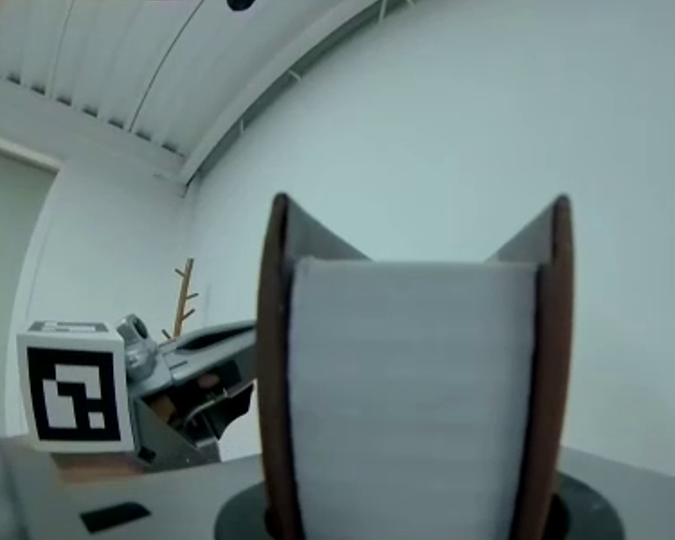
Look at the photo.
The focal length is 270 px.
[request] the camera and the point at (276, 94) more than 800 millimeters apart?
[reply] yes
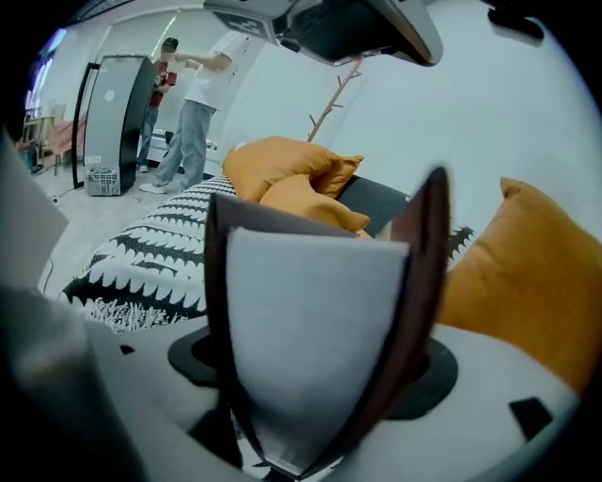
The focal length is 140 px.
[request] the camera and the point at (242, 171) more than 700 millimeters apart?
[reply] no
